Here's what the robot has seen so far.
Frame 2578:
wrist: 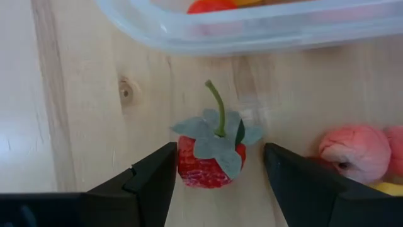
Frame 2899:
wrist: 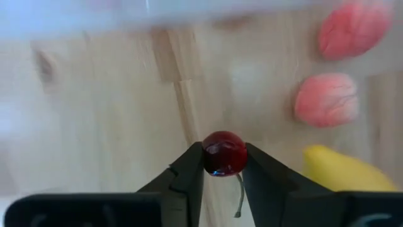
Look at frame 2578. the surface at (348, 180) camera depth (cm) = 6.5
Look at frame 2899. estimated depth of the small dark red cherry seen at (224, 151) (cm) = 8.9
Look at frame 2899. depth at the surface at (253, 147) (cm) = 9.8
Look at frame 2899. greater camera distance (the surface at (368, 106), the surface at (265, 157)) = surface at (368, 106)
